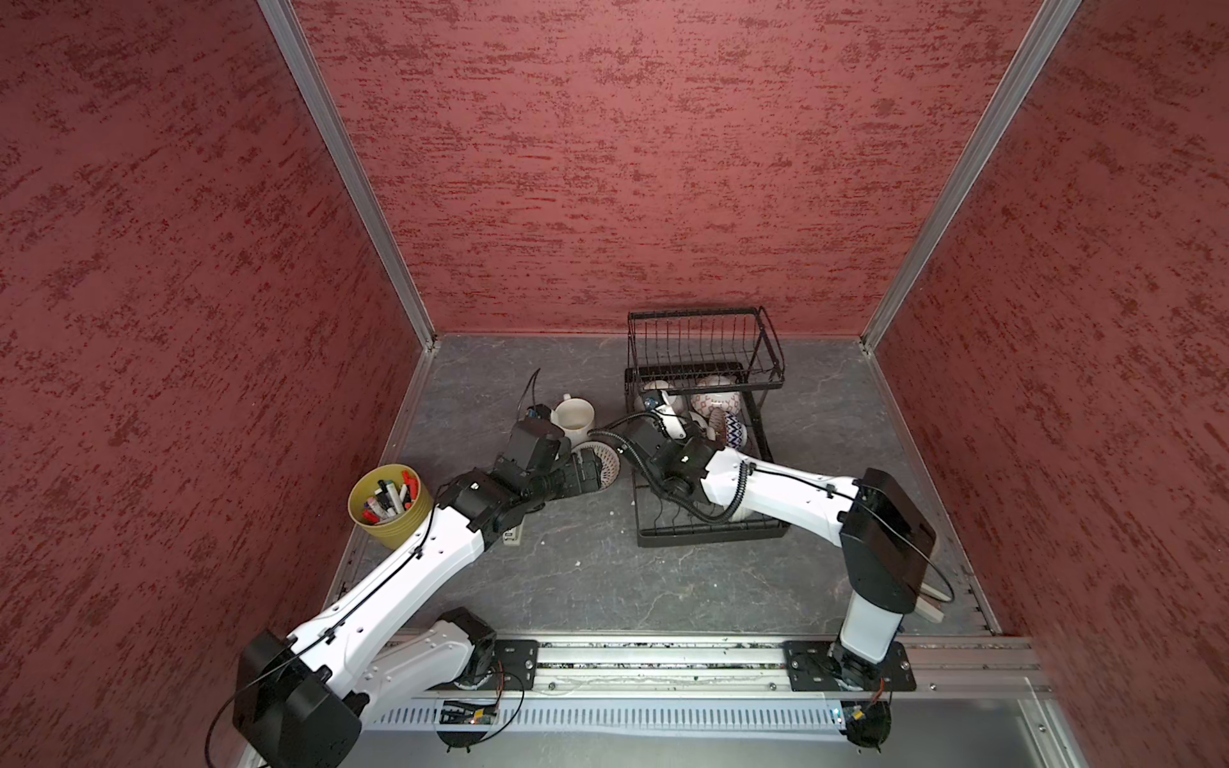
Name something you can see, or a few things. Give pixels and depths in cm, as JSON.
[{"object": "aluminium front rail", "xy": [939, 667], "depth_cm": 76.6}]
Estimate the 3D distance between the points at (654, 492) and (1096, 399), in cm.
65.3
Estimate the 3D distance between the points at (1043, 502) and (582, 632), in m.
0.791
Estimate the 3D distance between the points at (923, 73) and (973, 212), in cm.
29.1
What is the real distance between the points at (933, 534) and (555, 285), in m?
0.913
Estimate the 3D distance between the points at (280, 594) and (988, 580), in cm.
125.0
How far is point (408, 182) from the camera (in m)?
0.947
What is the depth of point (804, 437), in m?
1.049
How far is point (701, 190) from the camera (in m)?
0.946
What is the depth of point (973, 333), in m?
0.913
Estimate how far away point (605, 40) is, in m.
0.752
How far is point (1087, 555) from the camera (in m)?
0.681
